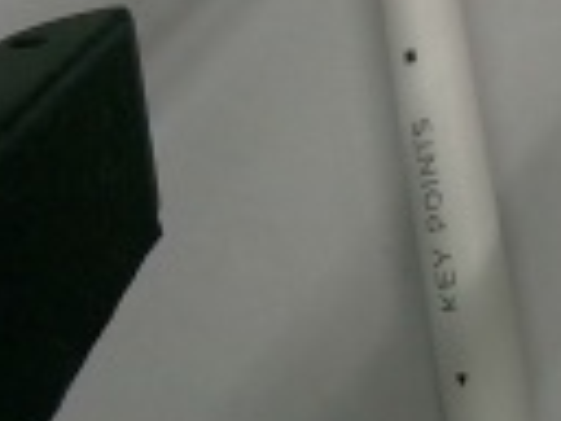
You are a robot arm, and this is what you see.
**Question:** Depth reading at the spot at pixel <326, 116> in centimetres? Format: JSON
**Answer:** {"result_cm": 15.7}

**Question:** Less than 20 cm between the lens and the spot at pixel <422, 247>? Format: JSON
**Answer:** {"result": true}

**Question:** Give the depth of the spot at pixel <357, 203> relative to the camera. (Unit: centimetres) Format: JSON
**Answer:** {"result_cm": 15.5}

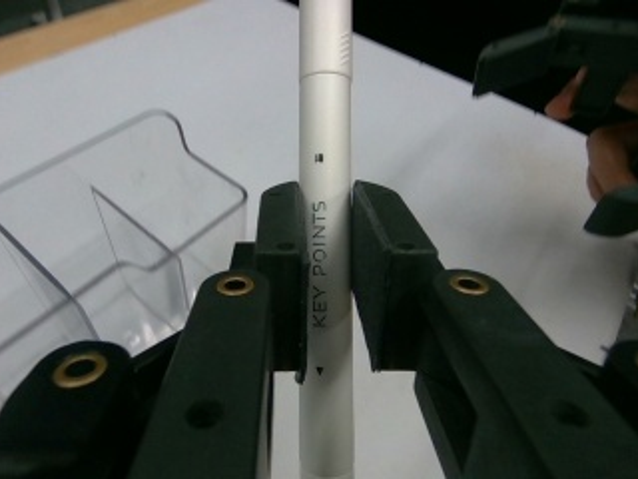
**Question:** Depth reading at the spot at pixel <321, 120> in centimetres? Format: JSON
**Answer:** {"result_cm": 9.7}

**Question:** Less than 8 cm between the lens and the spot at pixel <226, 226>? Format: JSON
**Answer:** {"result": false}

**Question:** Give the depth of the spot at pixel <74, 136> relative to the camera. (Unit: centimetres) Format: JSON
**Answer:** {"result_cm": 34.2}

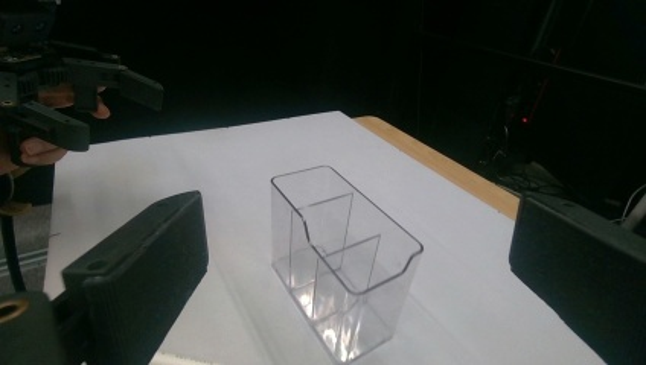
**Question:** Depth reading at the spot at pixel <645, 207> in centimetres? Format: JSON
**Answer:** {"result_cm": 134.0}

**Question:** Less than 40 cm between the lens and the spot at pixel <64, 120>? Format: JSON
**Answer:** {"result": true}

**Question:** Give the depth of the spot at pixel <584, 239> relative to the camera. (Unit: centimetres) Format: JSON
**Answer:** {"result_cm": 6.9}

